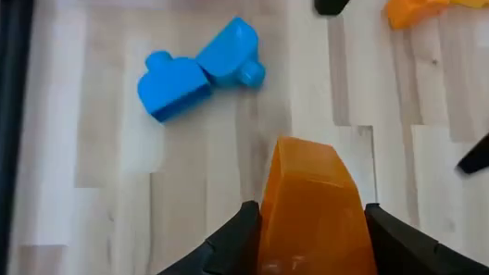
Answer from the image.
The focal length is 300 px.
Would a gripper moving from the small blue block at (174, 86) to the orange block at (408, 8) need to go rightward in the frame?
[A] no
[B] yes
[B] yes
To slide the small blue block at (174, 86) toward the orange block at (408, 8), which way do I push it, left or right, from the camera's view?
[A] left
[B] right
[B] right
If the screen darkens row by row starting at the bottom, which of the small blue block at (174, 86) or the orange block at (408, 8) goes dark first?
[A] the orange block
[B] the small blue block
[B] the small blue block
Taking image rows numbered from the bottom, is the row of the orange block at (408, 8) minus the row of the small blue block at (174, 86) positive or negative?
[A] positive
[B] negative
[A] positive
